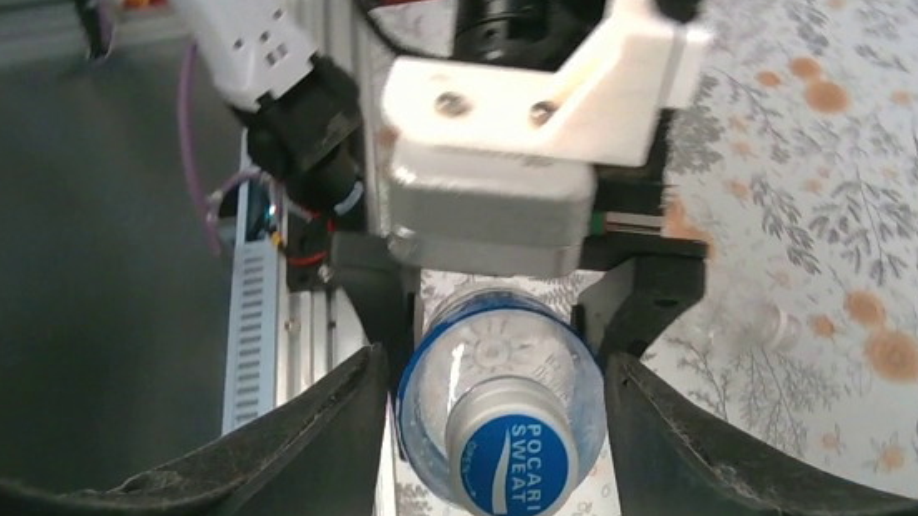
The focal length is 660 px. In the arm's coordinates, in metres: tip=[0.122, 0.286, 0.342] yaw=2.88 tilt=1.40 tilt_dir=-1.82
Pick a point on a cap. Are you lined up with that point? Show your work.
Cap: pixel (509, 443)
Where the gripper would land if it went straight down: (499, 382)
Gap right in the picture ≈ 0.003 m
Gap up in the picture ≈ -0.016 m
Picture right, in the arm's axes = (cos(yaw), sin(yaw)) = (cos(2.88), sin(2.88)) = (-0.966, 0.259)
Picture up, in the arm's axes = (-sin(yaw), cos(yaw)) = (-0.259, -0.966)
Move = gap right × picture right + gap up × picture up = 0.003 × (-0.966, 0.259) + (-0.016) × (-0.259, -0.966) = (0.001, 0.016) m
New position = tip + move = (0.122, 0.286) + (0.001, 0.016) = (0.123, 0.302) m
Distance to move = √(0.001² + 0.016²) = 0.016 m
Lined up (within 0.02 m)? 0.016 < 0.02, so yes
